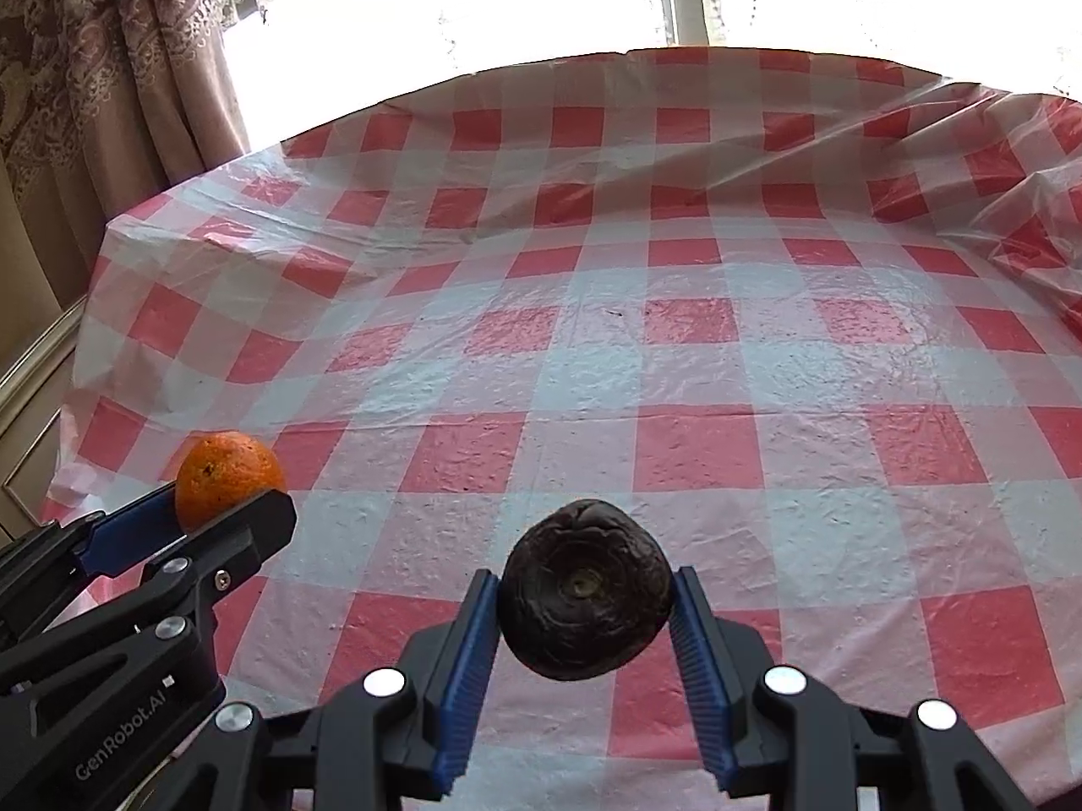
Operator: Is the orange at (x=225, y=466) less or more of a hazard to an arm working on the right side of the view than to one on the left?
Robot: Less
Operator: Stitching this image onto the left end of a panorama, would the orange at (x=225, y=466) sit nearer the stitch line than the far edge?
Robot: No
